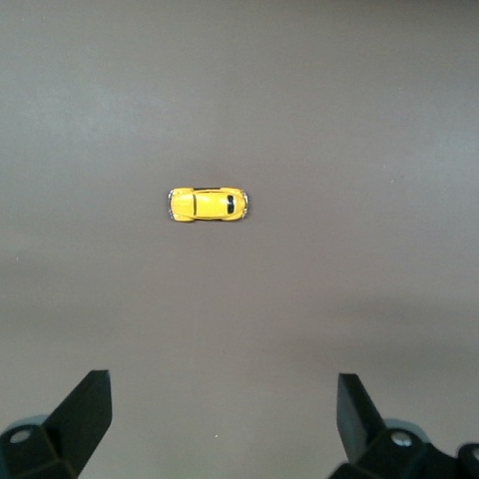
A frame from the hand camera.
How far in front of the tool tip does the car located at (189, 204) sit along the gripper's axis, ignoring sideways offset? Use millimetres. No need to be exact. Tell me briefly.

Something like 383 mm.

Going by the picture from the wrist, should the gripper shift up or shift down to point at the car located at (189, 204)? Use a full sentence.

It has to go up to point at the car located at (189, 204).

Need the left-right offset of the car located at (189, 204) wrt the fingertips. Use millimetres. No need to be exact. Tell me briefly.

My estimate is 74 mm left.

